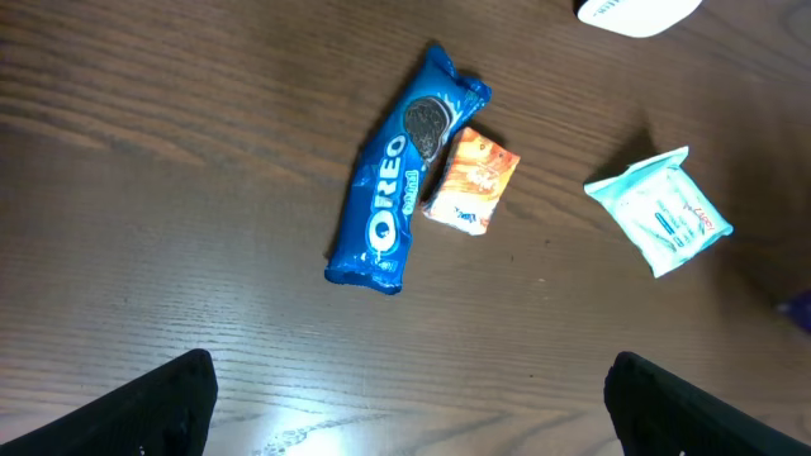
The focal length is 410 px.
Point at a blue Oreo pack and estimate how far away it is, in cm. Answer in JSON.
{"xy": [444, 99], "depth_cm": 30.5}
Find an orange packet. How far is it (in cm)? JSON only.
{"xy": [460, 207], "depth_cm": 31.8}
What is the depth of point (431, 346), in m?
0.35
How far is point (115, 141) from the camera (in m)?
0.28
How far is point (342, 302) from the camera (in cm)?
32.9
